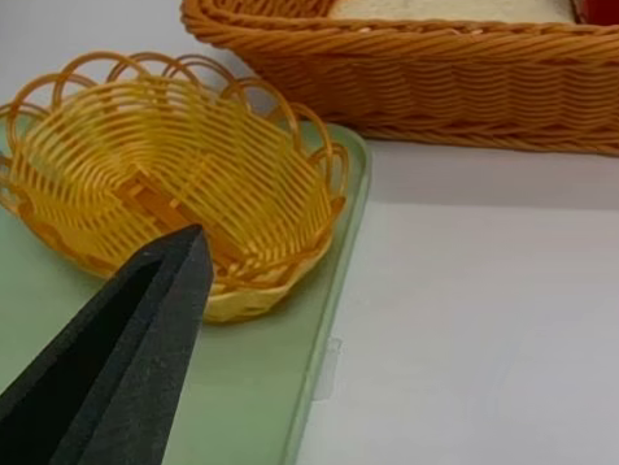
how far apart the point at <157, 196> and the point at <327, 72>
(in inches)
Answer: About 3.9 inches, straight-line.
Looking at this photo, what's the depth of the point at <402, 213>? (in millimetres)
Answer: Its depth is about 406 millimetres.
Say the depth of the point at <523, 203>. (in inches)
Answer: I'd estimate 15.7 inches.
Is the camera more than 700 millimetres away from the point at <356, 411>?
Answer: No.
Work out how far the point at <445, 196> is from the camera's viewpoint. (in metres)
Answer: Somewhere near 0.409 metres.
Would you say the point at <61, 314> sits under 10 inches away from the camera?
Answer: No.
